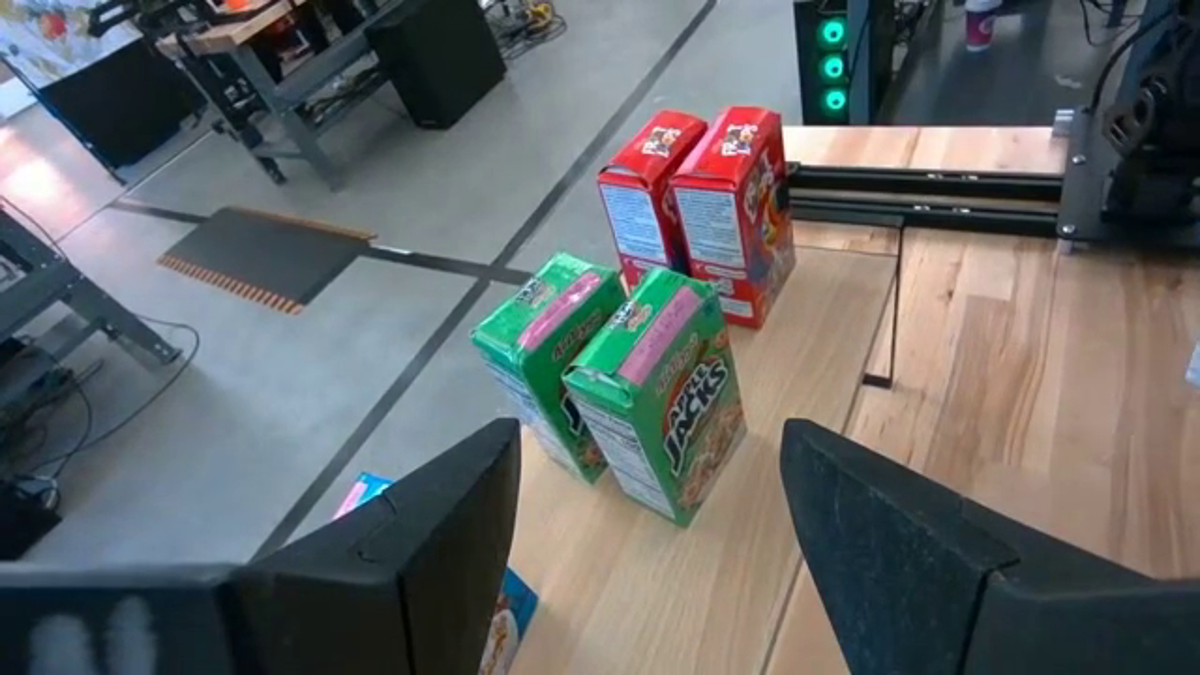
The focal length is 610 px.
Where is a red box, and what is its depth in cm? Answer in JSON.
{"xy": [732, 179], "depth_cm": 32.9}
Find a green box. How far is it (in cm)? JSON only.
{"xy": [651, 375], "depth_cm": 25.7}
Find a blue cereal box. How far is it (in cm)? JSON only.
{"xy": [518, 599], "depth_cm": 31.1}
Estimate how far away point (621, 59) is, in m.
3.341
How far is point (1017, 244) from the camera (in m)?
0.581
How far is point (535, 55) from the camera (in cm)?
373.2
